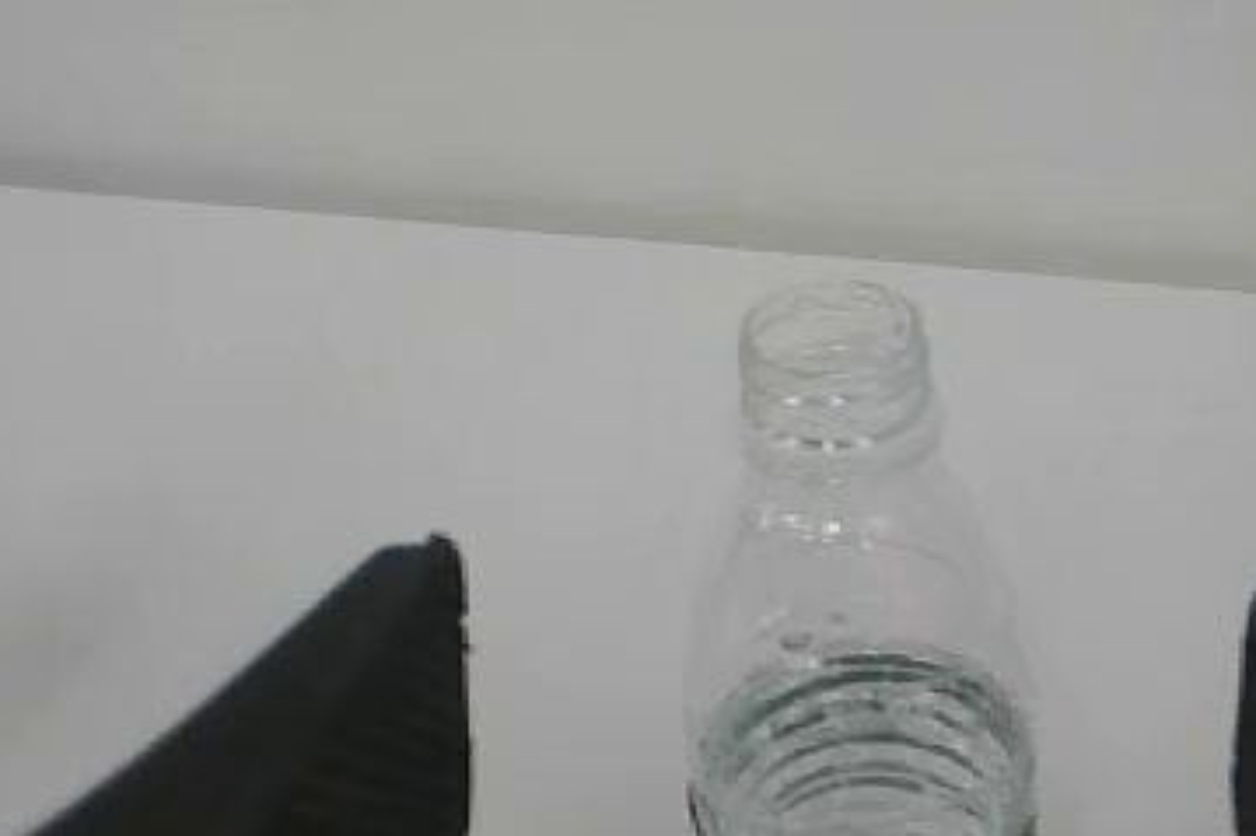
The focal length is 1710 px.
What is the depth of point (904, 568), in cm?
27.4
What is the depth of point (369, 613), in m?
0.10
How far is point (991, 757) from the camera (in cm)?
28.2
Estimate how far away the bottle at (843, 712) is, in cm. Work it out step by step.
True size: about 5.8 cm
Edges: (685, 716), (1028, 709)
Size in pixels = sqrt((1028 - 685)^2 + (716 - 709)^2) = 343 px
Distance = focal length * true size / size in pixels = 1710 * 5.8 / 343 = 28.9 cm
